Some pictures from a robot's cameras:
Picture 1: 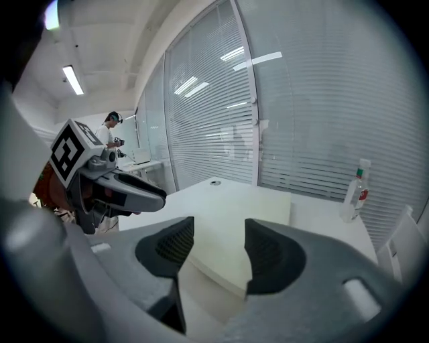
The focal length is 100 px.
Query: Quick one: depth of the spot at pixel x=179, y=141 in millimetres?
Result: 1017
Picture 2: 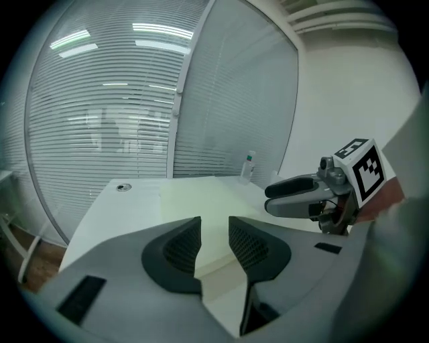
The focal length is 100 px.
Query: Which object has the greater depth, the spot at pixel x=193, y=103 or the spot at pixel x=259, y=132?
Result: spot at pixel x=259, y=132
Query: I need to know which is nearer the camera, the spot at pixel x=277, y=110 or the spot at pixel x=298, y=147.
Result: spot at pixel x=277, y=110
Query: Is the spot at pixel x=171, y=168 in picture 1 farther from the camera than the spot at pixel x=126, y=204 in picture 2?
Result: yes
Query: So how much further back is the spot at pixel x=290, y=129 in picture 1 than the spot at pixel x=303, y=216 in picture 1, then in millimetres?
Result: 112
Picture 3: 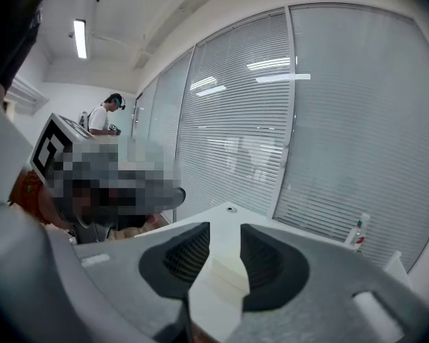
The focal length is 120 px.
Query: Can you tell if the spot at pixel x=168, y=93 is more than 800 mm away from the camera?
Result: yes
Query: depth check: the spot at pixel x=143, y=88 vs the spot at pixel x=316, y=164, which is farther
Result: spot at pixel x=143, y=88
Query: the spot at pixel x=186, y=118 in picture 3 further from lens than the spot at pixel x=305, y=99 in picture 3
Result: yes
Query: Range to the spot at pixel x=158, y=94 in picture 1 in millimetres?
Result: 1169
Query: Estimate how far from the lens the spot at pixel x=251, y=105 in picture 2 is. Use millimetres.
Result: 615
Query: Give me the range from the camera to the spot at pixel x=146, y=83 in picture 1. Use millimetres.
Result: 1546
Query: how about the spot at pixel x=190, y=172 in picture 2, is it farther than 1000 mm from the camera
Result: no
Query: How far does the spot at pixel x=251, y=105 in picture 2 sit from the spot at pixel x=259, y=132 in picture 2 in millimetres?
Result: 223
